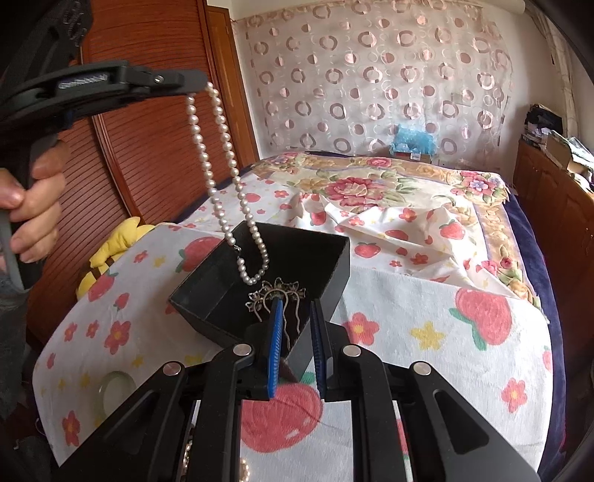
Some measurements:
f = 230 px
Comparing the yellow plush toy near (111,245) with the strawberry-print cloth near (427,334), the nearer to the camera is the strawberry-print cloth.
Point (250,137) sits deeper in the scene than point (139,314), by 1.852 m.
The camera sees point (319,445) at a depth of 0.121 m.
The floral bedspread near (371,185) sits 0.987 m from the camera.
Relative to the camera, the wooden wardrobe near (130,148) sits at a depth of 0.677 m.
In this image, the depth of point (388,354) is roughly 0.169 m.
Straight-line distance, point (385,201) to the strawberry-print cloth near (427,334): 0.775 m.
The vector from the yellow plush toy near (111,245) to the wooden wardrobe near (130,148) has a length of 0.447 m.
